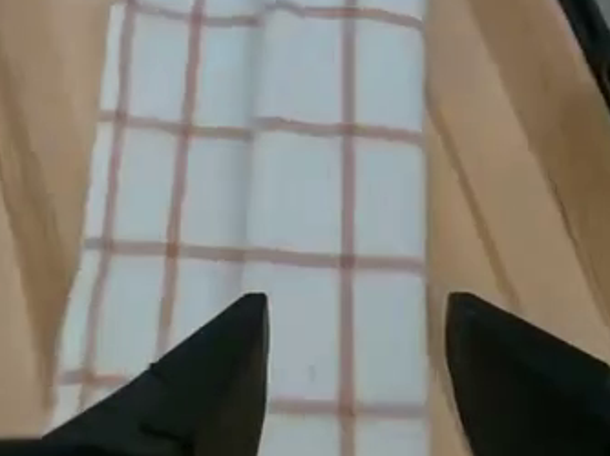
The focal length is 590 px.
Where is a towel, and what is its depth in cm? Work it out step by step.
Position in the image: (307, 163)
Opposite edges: (84, 217), (424, 217)
Size in pixels = 424 - 84 = 340 px
Physical size: about 17.4 cm
Depth = focal length * physical size / size in pixels = 590 * 17.4 / 340 = 30.2 cm
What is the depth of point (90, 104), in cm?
31.9
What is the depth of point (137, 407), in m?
0.064
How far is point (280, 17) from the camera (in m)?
0.333
